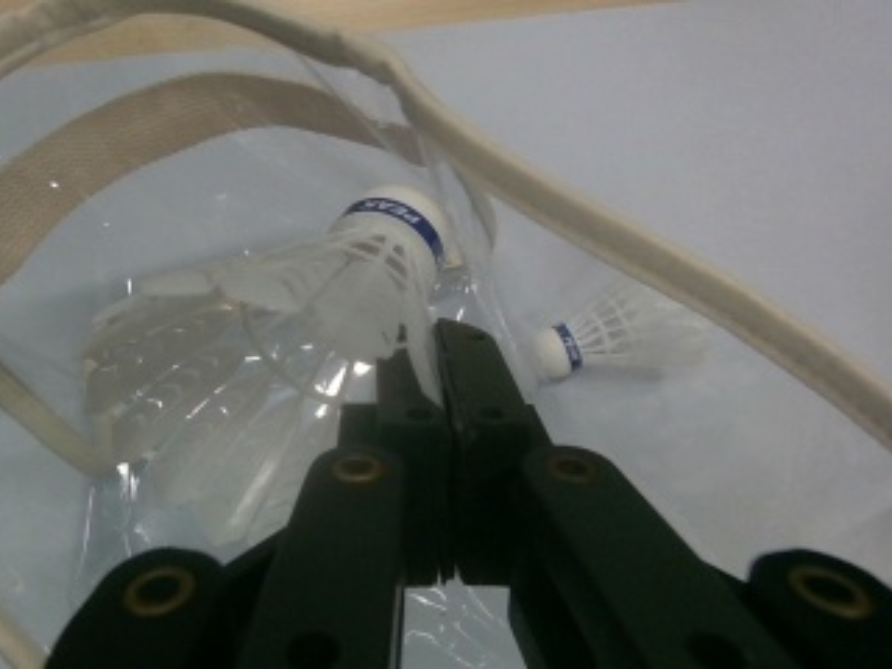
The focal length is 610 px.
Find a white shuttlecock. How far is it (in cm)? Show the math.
Pixel: (634, 330)
Edges: (614, 286), (623, 366)
Size in pixels = sqrt((623 - 614)^2 + (366 - 286)^2) = 81 px
Actual size: about 4.1 cm
Distance from the camera = focal length * actual size / size in pixels = 610 * 4.1 / 81 = 30.9 cm
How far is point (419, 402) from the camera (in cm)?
9.0
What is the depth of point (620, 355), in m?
0.30
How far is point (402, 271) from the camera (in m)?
0.13
